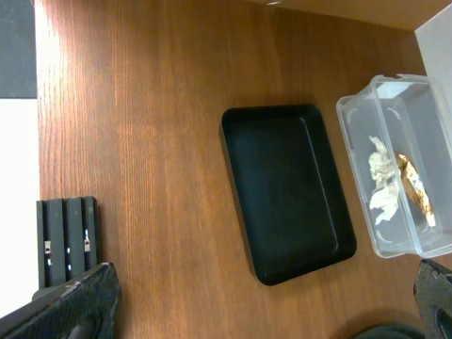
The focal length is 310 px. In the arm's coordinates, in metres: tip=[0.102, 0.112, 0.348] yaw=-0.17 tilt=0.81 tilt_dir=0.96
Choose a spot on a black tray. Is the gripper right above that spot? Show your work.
Black tray: at (293, 211)
Going straight down, the gripper lands at: (161, 254)
Error right in the picture ≈ 0.208 m
Error up in the picture ≈ 0.071 m
Picture right, in the arm's axes = (cos(yaw), sin(yaw)) = (cos(-0.17), sin(-0.17)) = (0.986, -0.169)
Picture up, in the arm's axes = (-sin(yaw), cos(yaw)) = (0.169, 0.986)
Move = error right × picture right + error up × picture up = 0.208 × (0.986, -0.169) + 0.071 × (0.169, 0.986) = (0.217, 0.035) m
Target = tip + move = (0.102, 0.112) + (0.217, 0.035) = (0.319, 0.147) m
Distance to move = √(0.217² + 0.035²) = 0.220 m
Lined up (within 0.02 m)? 0.220 ≥ 0.02, so no
